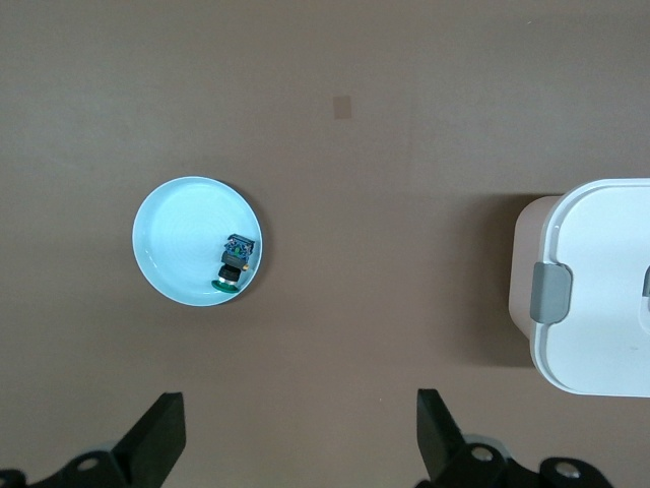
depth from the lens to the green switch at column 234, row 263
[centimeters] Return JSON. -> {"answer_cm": 54.2}
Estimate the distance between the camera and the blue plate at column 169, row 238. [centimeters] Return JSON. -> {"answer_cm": 57.1}
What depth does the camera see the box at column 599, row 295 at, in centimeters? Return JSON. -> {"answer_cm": 40.8}
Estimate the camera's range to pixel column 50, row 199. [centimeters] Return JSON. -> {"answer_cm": 56.9}
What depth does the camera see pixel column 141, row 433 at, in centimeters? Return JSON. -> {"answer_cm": 11.9}
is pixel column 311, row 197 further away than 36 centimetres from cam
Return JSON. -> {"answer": true}
